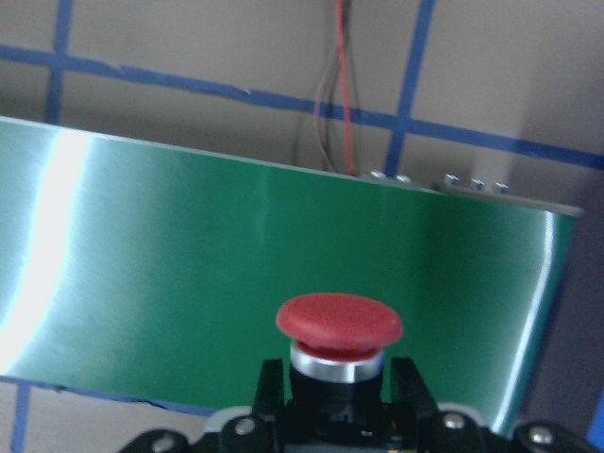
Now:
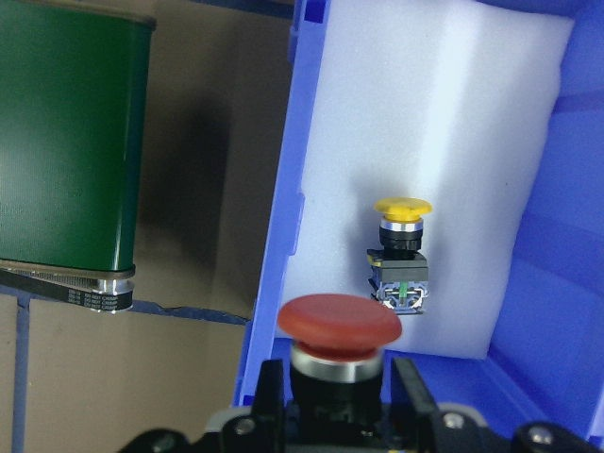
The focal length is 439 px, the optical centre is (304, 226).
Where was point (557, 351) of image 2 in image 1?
out of view
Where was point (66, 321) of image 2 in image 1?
out of view
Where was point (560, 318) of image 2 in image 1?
out of view
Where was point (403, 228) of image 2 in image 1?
out of view
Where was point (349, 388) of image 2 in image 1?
moved
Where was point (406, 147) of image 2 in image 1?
out of view
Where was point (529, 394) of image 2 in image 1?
out of view
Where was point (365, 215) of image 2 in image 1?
out of view
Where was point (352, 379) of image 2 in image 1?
moved
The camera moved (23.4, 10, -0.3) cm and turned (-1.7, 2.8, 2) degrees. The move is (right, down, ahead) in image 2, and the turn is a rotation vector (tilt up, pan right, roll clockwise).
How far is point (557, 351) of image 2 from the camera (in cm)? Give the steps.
Same point in image 1: out of view, so can't triangulate
Depth by eye ≈ 27.8 cm
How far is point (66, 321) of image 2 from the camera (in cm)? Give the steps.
Same point in image 1: out of view, so can't triangulate
Depth by eye ≈ 35.5 cm
